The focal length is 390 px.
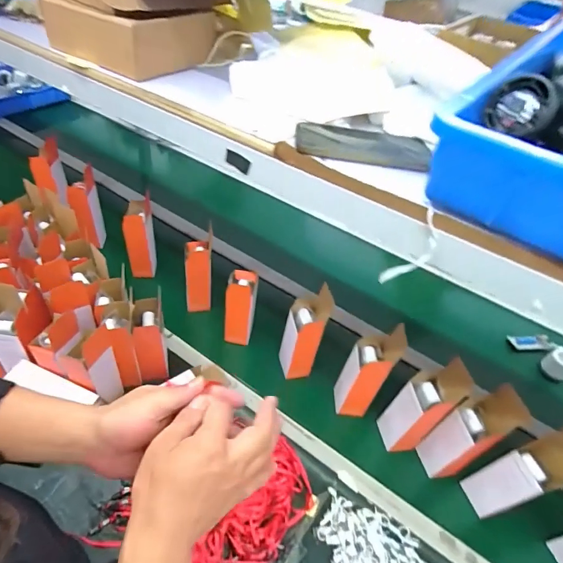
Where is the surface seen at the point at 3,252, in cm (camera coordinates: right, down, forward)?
(-57.9, -5.8, 74.7)

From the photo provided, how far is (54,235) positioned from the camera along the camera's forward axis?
798 mm

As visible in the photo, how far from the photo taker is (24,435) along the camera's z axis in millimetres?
318

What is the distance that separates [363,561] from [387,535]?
0.227 ft

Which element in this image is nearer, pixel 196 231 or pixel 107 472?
pixel 107 472

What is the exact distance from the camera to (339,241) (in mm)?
1377

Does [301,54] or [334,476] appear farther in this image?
[334,476]

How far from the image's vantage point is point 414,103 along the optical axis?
1.805 feet

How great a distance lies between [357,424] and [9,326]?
2.716 feet

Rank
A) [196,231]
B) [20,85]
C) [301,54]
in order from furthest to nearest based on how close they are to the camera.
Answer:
1. [20,85]
2. [196,231]
3. [301,54]

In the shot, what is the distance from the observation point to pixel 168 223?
3.934 feet

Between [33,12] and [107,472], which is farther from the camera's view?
[33,12]

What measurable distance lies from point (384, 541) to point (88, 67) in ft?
2.916

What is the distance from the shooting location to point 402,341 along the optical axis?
70.9cm

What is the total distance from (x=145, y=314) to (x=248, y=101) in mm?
409

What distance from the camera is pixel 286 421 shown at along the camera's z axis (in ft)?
2.541

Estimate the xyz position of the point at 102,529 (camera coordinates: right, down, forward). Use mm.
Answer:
(-300, 412, 585)

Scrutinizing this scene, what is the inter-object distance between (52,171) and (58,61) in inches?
20.66

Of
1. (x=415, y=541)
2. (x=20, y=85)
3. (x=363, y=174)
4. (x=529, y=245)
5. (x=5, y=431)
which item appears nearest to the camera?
(x=5, y=431)

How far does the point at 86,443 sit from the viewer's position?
1.077ft

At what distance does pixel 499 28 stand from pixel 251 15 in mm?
464

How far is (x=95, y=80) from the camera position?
57.0 centimetres

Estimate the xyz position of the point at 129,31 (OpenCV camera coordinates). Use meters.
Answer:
(-0.207, -0.331, 0.520)
